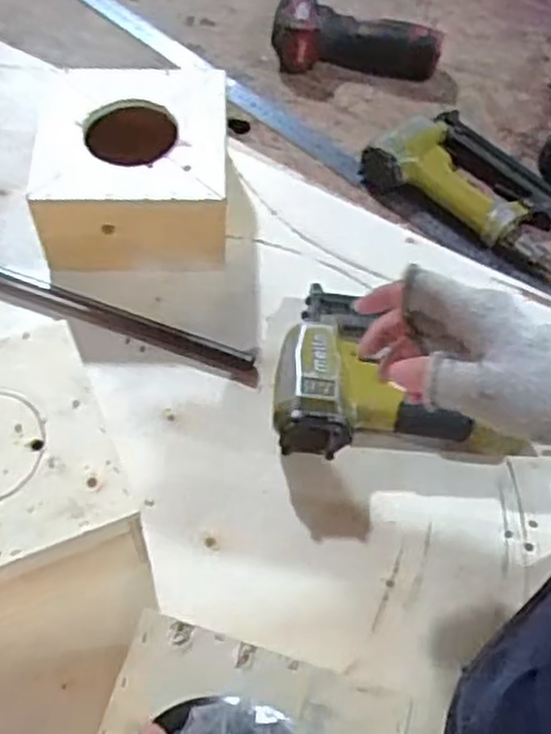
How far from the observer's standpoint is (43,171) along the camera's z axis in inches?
25.29

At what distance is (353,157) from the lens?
82.3 cm

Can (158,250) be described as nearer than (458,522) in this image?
No

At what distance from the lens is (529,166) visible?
850mm

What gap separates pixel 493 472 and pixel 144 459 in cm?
27.8

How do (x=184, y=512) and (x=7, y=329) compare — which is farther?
(x=7, y=329)

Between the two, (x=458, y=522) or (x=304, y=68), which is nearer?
(x=458, y=522)

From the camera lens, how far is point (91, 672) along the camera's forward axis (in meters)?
0.529

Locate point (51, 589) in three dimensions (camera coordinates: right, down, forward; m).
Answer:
(-0.162, 0.161, 0.547)

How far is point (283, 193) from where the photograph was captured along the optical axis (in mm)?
765

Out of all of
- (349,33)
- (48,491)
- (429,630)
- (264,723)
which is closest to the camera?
(264,723)

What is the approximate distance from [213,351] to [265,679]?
29.3cm

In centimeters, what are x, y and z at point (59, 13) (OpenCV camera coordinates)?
(-27.0, -44.3, 95.0)

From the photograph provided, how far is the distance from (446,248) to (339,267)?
0.108 metres

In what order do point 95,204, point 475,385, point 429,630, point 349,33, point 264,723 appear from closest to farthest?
point 264,723, point 475,385, point 429,630, point 95,204, point 349,33

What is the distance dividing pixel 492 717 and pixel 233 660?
0.145 meters

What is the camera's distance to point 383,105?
0.881m

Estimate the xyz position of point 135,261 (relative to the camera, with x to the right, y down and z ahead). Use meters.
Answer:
(-0.127, -0.096, 0.693)

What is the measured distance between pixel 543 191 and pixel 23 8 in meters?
0.667

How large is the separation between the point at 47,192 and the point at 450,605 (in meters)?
0.454

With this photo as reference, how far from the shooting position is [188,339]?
0.659 m

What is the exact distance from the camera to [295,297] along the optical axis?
27.22 inches

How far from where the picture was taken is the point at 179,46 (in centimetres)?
93.2
